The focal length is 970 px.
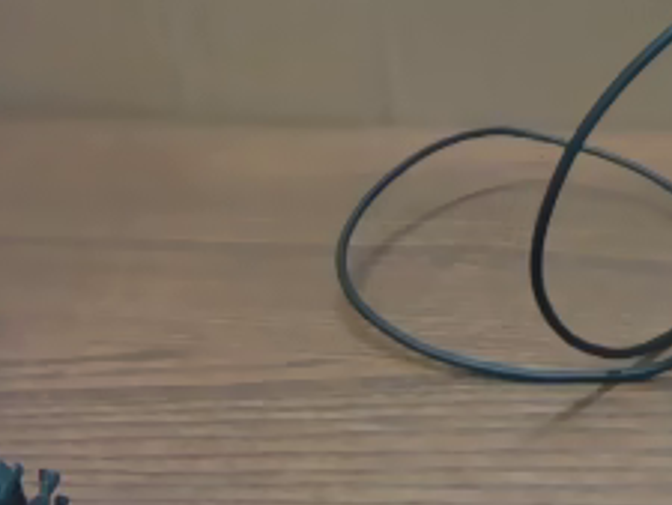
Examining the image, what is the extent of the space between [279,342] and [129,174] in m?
0.219

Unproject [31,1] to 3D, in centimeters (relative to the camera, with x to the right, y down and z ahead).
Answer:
(-20.0, -17.1, 69.5)

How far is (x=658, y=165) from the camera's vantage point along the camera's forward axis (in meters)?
0.557

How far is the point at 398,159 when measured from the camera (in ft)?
1.972

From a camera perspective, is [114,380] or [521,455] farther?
[114,380]

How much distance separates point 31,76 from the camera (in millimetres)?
726

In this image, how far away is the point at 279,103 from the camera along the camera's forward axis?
67.4 centimetres

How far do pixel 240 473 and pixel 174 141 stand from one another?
332 millimetres

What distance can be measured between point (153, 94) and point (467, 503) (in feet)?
1.443

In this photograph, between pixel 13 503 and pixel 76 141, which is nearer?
pixel 13 503

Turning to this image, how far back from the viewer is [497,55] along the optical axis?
609mm

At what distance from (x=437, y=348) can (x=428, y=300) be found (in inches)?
1.75

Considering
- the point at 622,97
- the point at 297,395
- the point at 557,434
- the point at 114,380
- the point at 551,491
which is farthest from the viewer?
the point at 622,97

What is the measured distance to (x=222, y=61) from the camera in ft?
2.201

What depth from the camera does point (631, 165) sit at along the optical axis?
55.0 centimetres

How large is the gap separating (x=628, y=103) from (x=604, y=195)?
4.02 inches

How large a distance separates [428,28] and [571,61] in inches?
3.71

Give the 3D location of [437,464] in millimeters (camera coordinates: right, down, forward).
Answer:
(39, 78, 368)

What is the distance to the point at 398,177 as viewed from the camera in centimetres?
57.9

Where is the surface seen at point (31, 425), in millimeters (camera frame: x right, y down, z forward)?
(-116, 67, 424)

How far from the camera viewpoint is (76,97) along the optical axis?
72.3cm

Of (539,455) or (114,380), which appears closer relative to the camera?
(539,455)

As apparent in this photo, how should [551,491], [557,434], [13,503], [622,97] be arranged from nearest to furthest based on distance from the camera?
[13,503]
[551,491]
[557,434]
[622,97]
